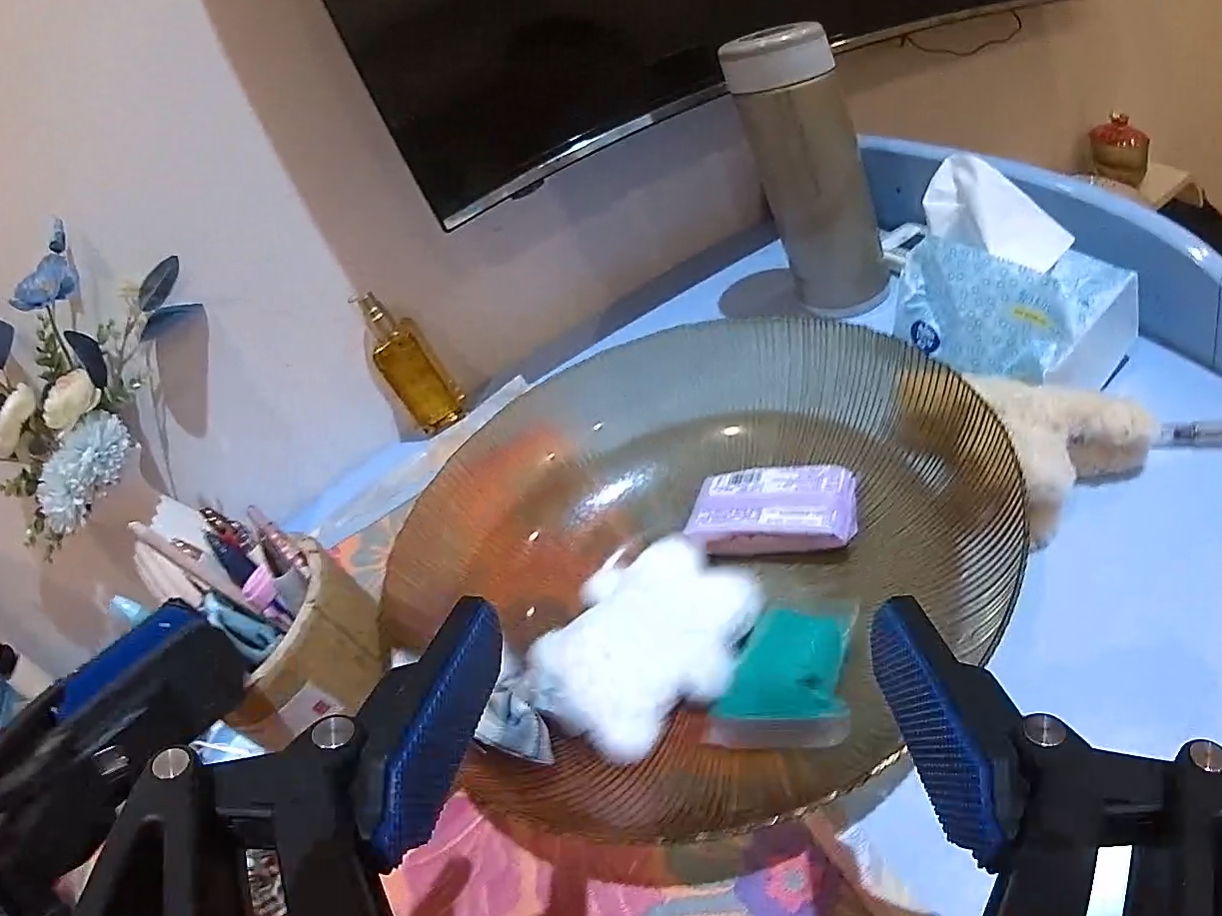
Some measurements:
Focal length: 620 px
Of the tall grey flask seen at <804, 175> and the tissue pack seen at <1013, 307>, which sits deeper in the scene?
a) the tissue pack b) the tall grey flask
b)
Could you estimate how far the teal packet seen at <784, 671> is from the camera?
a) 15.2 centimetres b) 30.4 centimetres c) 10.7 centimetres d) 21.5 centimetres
d)
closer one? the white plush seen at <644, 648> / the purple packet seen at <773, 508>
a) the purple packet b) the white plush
b)
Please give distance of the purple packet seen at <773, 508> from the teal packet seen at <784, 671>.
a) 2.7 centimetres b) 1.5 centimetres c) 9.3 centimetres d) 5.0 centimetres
c)
